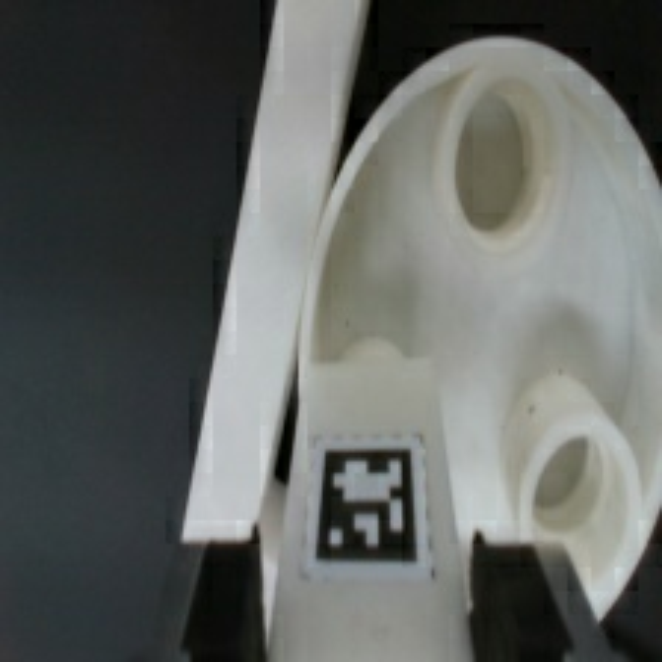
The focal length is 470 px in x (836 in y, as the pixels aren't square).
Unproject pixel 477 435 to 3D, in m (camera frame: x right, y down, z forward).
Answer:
(0.046, 0.020, 0.150)

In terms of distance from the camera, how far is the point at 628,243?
13.3 cm

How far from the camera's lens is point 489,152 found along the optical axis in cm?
14.2

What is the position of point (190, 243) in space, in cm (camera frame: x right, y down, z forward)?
(-5.0, -1.6, 16.0)

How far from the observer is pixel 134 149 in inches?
6.23

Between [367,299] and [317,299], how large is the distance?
2.3 centimetres

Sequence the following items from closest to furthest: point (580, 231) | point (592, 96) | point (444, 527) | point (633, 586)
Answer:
point (444, 527) → point (592, 96) → point (580, 231) → point (633, 586)

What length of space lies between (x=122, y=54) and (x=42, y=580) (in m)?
0.119

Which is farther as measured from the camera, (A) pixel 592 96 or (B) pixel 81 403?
(B) pixel 81 403

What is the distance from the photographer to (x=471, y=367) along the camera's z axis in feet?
0.486

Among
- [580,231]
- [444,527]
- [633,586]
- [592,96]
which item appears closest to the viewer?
[444,527]

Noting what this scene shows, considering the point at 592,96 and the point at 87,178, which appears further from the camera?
the point at 87,178

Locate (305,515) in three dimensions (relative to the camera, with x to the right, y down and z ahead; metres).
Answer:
(-0.006, 0.020, 0.087)

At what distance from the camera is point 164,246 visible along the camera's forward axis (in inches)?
6.36

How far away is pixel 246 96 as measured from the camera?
0.499 feet

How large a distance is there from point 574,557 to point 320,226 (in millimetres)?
92

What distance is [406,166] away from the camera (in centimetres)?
14.1

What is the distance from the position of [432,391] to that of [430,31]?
0.222 ft

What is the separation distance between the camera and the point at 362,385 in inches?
4.25

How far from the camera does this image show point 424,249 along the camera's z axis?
14.5cm

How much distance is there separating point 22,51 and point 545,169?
0.558ft

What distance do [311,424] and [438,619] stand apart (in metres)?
0.036
